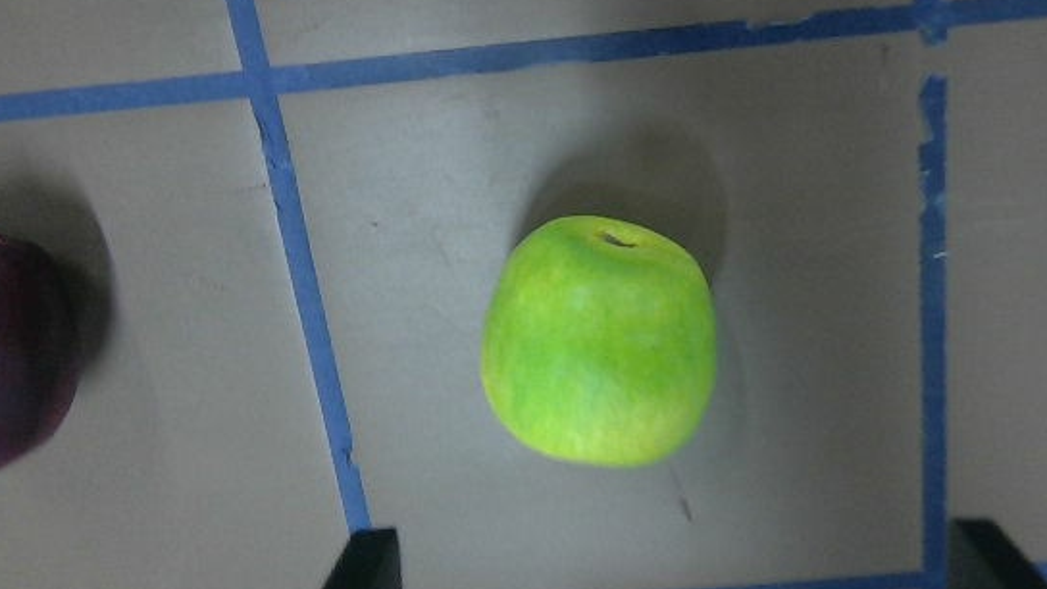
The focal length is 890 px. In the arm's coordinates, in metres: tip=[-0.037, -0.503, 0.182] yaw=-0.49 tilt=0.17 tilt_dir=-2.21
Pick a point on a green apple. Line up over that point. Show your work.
Green apple: pixel (599, 341)
Where the gripper would land: (649, 298)
Offset right in the picture ≈ -0.016 m
Offset up in the picture ≈ -0.011 m
Picture right, in the arm's axes = (cos(yaw), sin(yaw)) = (cos(-0.49), sin(-0.49)) = (0.882, -0.471)
Picture up, in the arm's axes = (-sin(yaw), cos(yaw)) = (0.471, 0.882)
Move = offset right · picture right + offset up · picture up = -0.016 · (0.882, -0.471) + (-0.011) · (0.471, 0.882) = (-0.019, -0.002) m
Goal = tip + move = (-0.037, -0.503) + (-0.019, -0.002) = (-0.056, -0.505) m
Distance to move = √((-0.019)² + (-0.002)²) = 0.019 m
Lined up before moving (within 0.02 m)? 0.019 < 0.02, so yes
